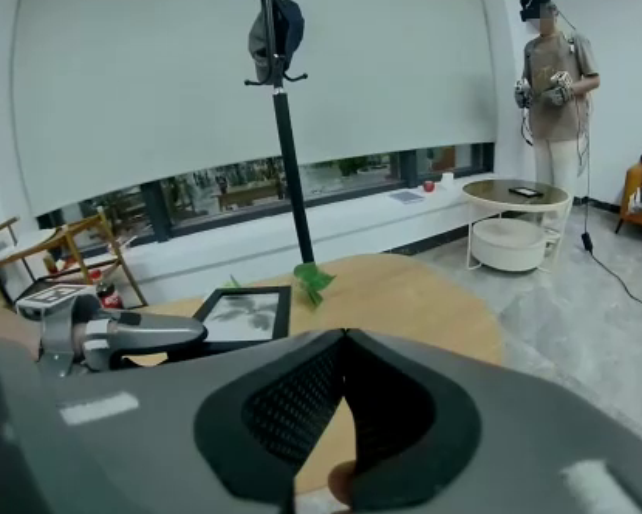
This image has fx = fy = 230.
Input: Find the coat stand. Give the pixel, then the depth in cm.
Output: (271,31), 55 cm
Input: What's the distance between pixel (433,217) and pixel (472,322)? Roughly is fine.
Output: 117 cm
